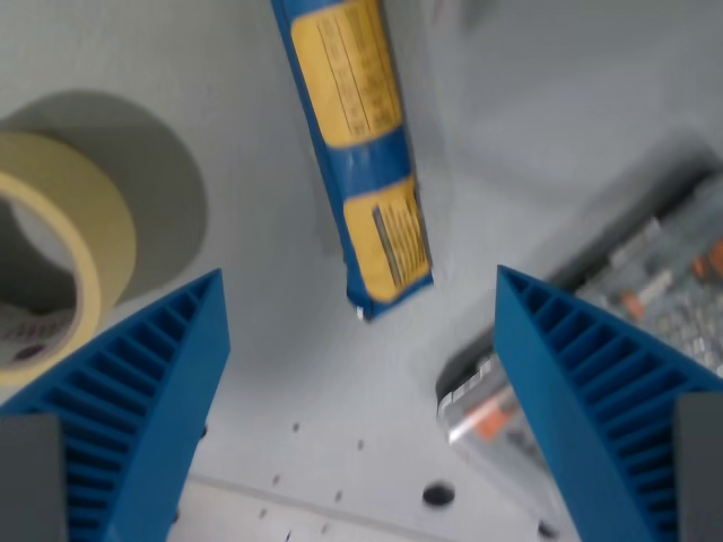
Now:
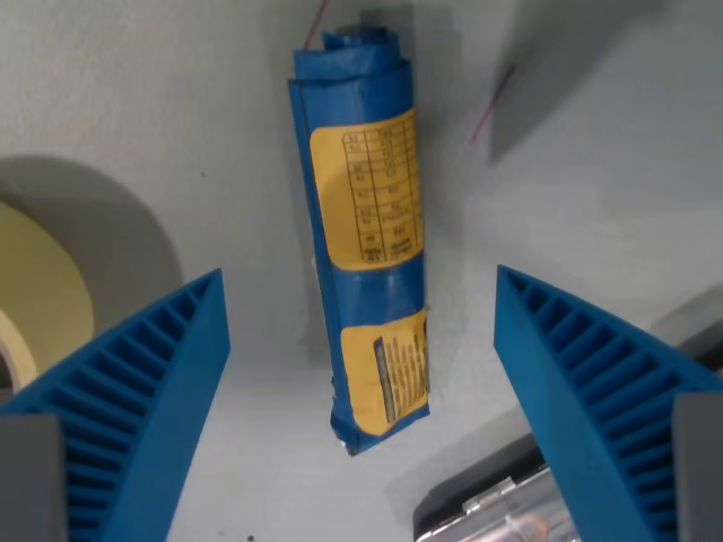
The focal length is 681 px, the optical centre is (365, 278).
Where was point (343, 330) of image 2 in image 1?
[345, 203]
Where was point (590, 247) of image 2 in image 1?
[554, 109]
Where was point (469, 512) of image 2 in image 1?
[482, 373]
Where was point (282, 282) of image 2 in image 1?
[290, 179]
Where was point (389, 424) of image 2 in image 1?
[396, 288]
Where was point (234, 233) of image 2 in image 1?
[242, 138]
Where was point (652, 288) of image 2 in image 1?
[616, 140]
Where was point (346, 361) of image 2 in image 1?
[351, 233]
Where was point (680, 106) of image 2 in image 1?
out of view
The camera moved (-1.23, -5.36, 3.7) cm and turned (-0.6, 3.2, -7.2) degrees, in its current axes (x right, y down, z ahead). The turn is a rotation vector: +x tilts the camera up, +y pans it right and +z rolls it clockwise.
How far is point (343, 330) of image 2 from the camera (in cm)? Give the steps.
Same point in image 1: (345, 203)
Lens distortion: small
Without the rotation = (345, 203) rotated by (0.6, -3.2, 7.2) degrees = (317, 191)
Shift in y = 191 − 330 = -139 px
Pixels from centre = 191 − 278 = -87 px
Depth = (focal length × move down − pixels from centre × move ahead) ÷ shift = (681 × (-5.36) − (-87) × 3.7) ÷ (-139) = (-3650.16 − (-321.9)) ÷ (-139) = -3328.26 ÷ (-139) = 23.9 cm
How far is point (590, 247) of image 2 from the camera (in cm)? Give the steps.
Same point in image 1: (554, 109)
Lens distortion: small
Without the rotation = (554, 109) rotated by (0.6, -3.2, 7.2) degrees = (534, 126)
Shift in y = 126 − 247 = -121 px
Pixels from centre = 126 − 278 = -152 px
Depth = (focal length × move down − pixels from centre × move ahead) ÷ shift = (681 × (-5.36) − (-152) × 3.7) ÷ (-121) = (-3650.16 − (-562.4)) ÷ (-121) = -3087.76 ÷ (-121) = 25.5 cm
